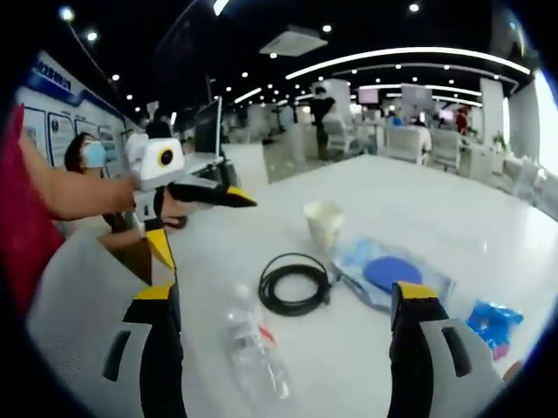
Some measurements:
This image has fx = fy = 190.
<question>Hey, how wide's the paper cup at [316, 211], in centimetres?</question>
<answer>approximately 6.3 centimetres</answer>
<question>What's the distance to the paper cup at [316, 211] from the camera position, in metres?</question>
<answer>approximately 0.353 metres</answer>
